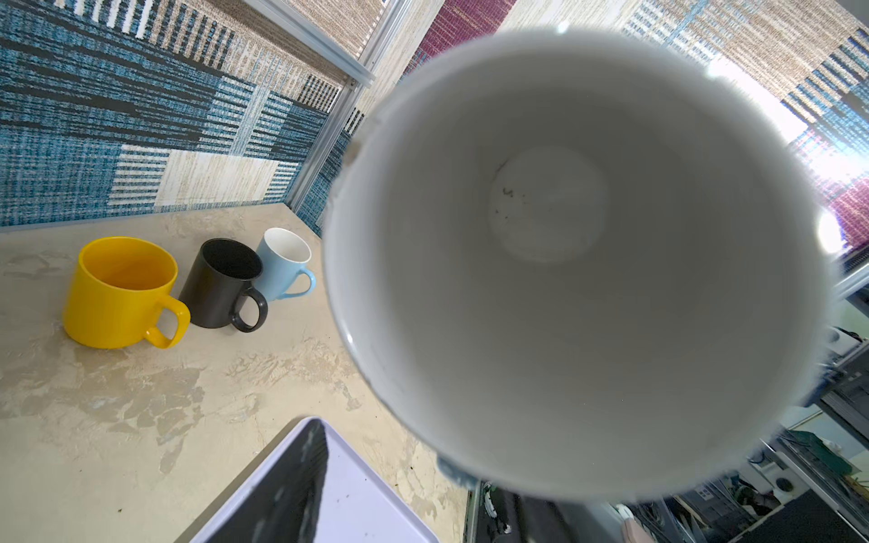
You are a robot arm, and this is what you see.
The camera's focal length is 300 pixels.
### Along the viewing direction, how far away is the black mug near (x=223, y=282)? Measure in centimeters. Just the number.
39.6

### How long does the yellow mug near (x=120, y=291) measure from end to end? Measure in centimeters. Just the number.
11.8

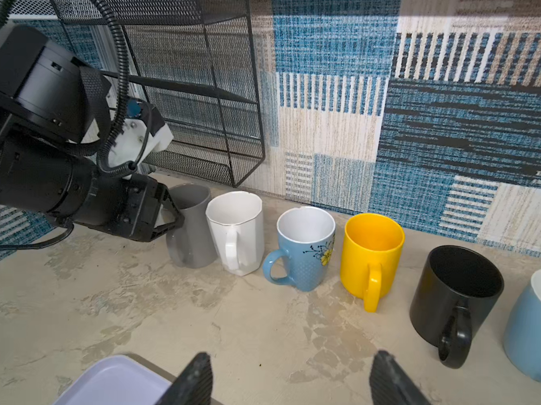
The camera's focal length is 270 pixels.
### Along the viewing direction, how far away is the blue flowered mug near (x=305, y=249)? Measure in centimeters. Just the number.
36.0

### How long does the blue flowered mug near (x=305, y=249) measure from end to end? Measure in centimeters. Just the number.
11.8

